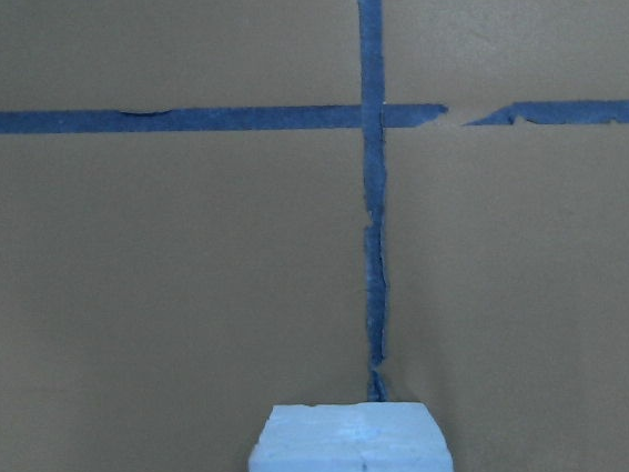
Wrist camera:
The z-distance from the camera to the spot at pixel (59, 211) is 224 millimeters.
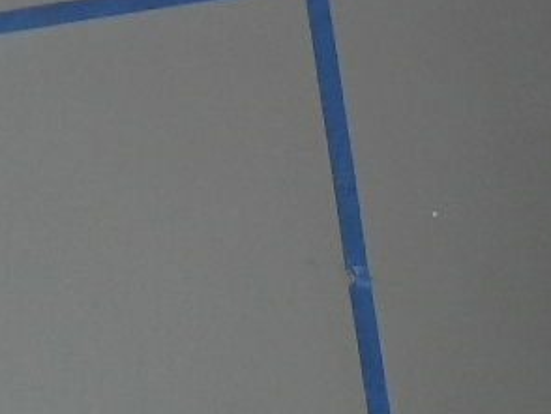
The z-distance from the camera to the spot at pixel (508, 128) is 390 millimeters.
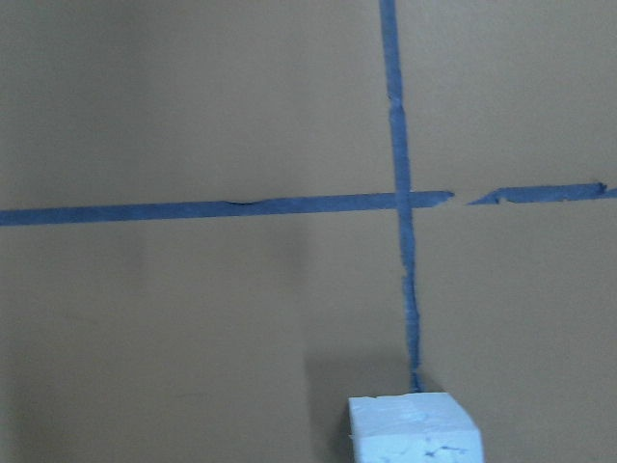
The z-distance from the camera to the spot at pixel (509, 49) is 286 millimeters.
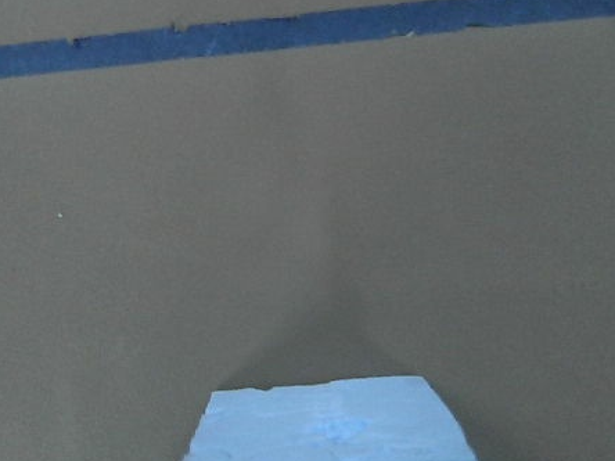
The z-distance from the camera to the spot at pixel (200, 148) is 192 millimeters.
